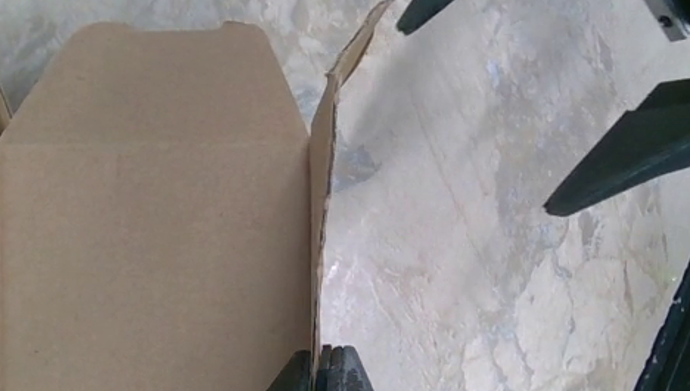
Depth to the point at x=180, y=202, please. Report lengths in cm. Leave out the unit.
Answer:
17.2
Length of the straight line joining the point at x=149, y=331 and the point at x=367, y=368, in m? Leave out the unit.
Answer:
0.173
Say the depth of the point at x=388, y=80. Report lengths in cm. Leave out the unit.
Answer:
34.3
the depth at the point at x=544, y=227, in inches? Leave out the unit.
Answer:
15.0
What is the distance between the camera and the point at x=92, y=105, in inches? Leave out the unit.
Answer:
7.2
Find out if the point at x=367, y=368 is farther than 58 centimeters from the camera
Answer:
Nope
